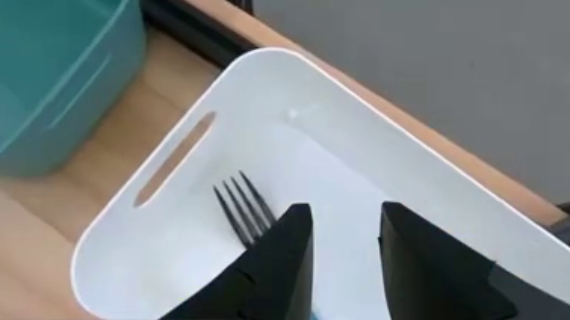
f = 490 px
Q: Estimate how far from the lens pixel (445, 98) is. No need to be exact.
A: about 120 cm
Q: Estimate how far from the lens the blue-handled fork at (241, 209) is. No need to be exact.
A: about 28 cm
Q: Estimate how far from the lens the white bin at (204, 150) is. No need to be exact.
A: about 25 cm
